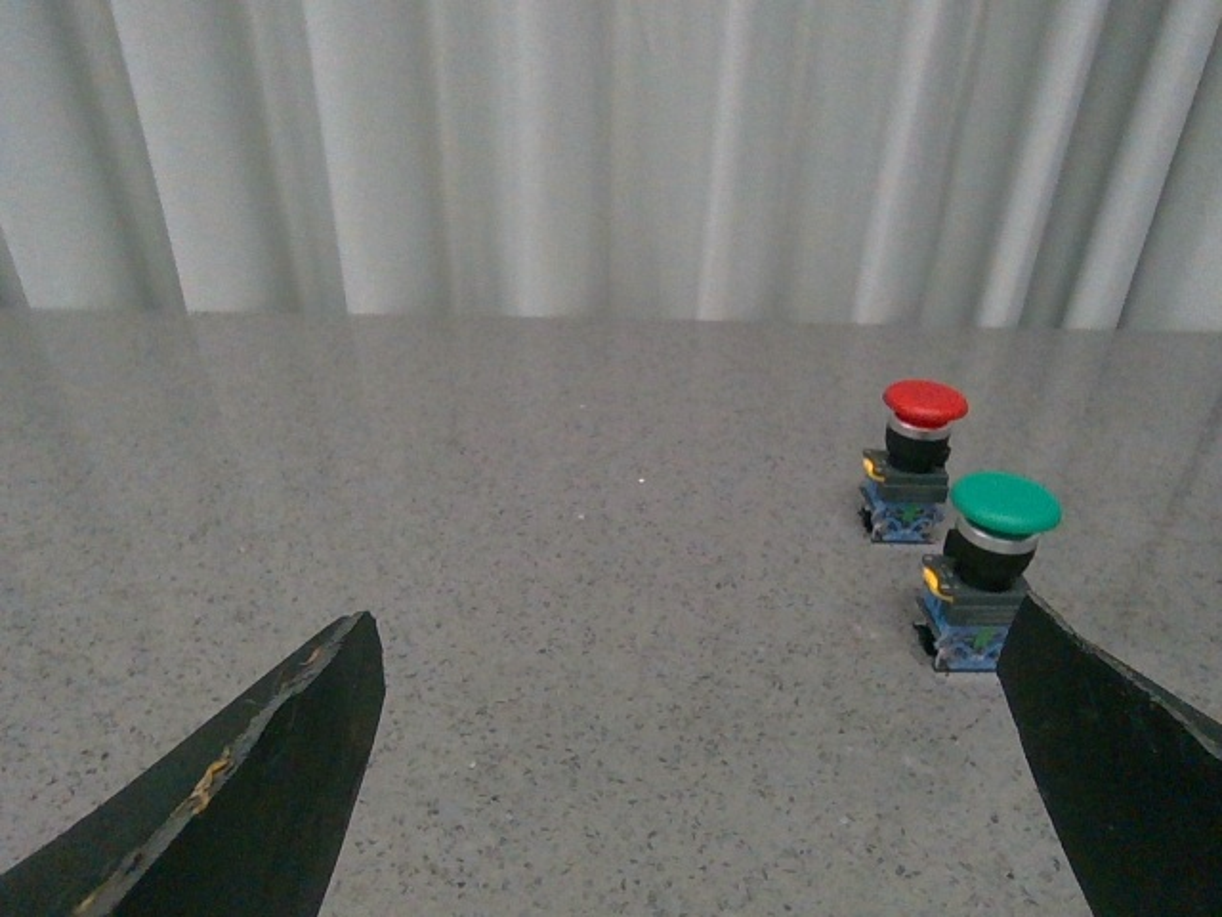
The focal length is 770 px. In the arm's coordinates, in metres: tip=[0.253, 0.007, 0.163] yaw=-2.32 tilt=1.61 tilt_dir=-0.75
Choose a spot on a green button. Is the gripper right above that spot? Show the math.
Green button: pixel (1003, 505)
Where the gripper would land: below the image
Offset right in the image ≈ 0.137 m
Offset up in the image ≈ 0.160 m
Image right, in the arm's axes = (cos(yaw), sin(yaw)) = (cos(-2.32), sin(-2.32)) = (-0.681, -0.732)
Image up, in the arm's axes = (-sin(yaw), cos(yaw)) = (0.732, -0.681)
Move = offset right × image right + offset up × image up = 0.137 × (-0.681, -0.732) + 0.160 × (0.732, -0.681) = (0.024, -0.209) m
Target = tip + move = (0.253, 0.007) + (0.024, -0.209) = (0.277, -0.202) m
Length of the move = √(0.024² + (-0.209)²) = 0.210 m
Lined up (within 0.02 m)? 0.210 ≥ 0.02, so no
